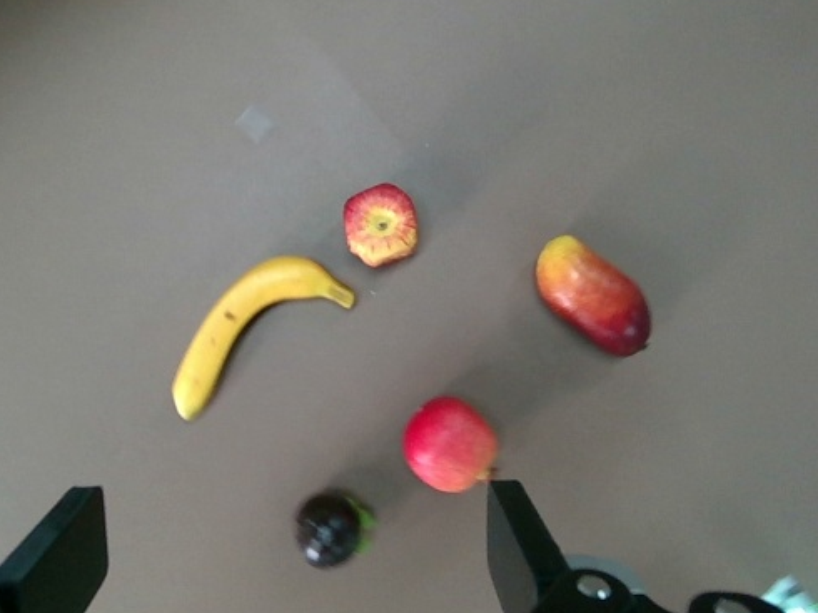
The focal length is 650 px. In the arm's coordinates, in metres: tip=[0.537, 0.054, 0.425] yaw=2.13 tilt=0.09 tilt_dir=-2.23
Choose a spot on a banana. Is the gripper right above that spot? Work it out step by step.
Banana: pixel (231, 316)
Going straight down, the gripper lands at: (348, 319)
Error right in the image ≈ -0.101 m
Error up in the image ≈ 0.009 m
Image right, in the arm's axes = (cos(yaw), sin(yaw)) = (cos(2.13), sin(2.13)) = (-0.531, 0.848)
Image up, in the arm's axes = (-sin(yaw), cos(yaw)) = (-0.848, -0.531)
Move = error right * image right + error up * image up = -0.101 * (-0.531, 0.848) + 0.009 * (-0.848, -0.531) = (0.046, -0.090) m
Goal = tip + move = (0.537, 0.054) + (0.046, -0.090) = (0.583, -0.036) m
Length of the move = sqrt(0.046^2 + (-0.090)^2) = 0.101 m
Lined up (within 0.02 m)? 0.101 >= 0.02, so no
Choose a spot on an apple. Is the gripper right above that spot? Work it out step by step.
Apple: pixel (383, 224)
Going straight down, the gripper lands at: (348, 319)
Error right in the image ≈ 0.032 m
Error up in the image ≈ 0.085 m
Image right, in the arm's axes = (cos(yaw), sin(yaw)) = (cos(2.13), sin(2.13)) = (-0.531, 0.848)
Image up, in the arm's axes = (-sin(yaw), cos(yaw)) = (-0.848, -0.531)
Move = error right * image right + error up * image up = 0.032 * (-0.531, 0.848) + 0.085 * (-0.848, -0.531) = (-0.089, -0.018) m
Goal = tip + move = (0.537, 0.054) + (-0.089, -0.018) = (0.448, 0.036) m
Length of the move = sqrt((-0.089)^2 + (-0.018)^2) = 0.091 m
Lined up (within 0.02 m)? 0.091 >= 0.02, so no
